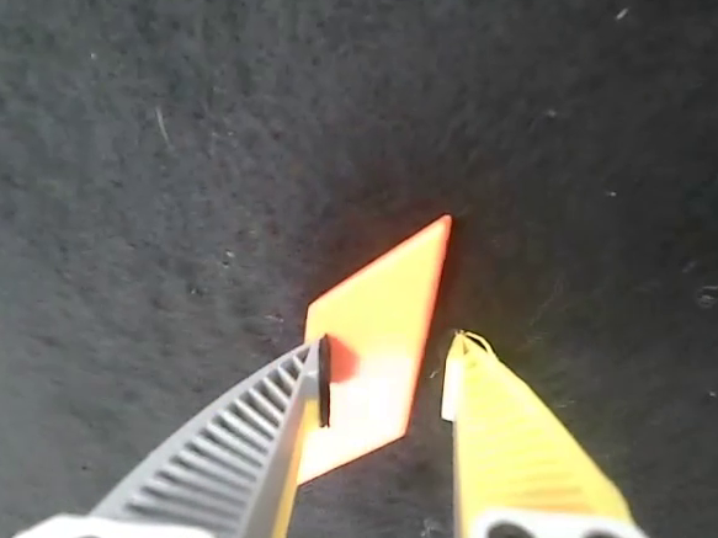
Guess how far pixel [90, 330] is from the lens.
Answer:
Looks like 13.9 cm.
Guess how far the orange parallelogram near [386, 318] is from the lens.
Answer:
Looks like 12.1 cm.
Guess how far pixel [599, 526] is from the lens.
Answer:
Looks like 7.4 cm.
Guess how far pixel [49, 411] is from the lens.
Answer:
Looks like 14.9 cm.
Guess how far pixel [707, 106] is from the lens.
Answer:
Looks like 10.2 cm.
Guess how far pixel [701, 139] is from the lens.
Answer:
Looks like 10.5 cm.
